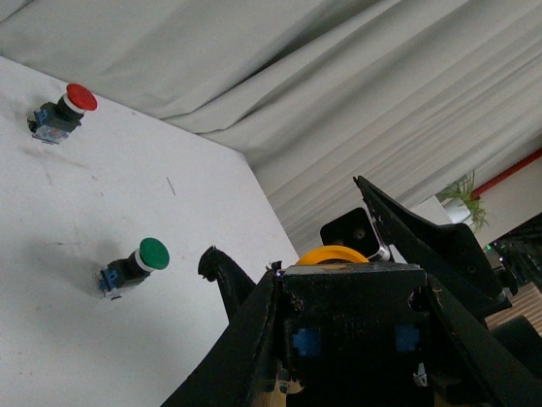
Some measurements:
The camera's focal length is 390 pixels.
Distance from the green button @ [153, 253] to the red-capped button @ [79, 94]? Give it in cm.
21.3cm

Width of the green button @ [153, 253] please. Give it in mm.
36mm

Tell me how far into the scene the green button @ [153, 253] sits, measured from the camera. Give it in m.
0.404m

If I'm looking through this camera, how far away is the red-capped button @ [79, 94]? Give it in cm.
45.0cm

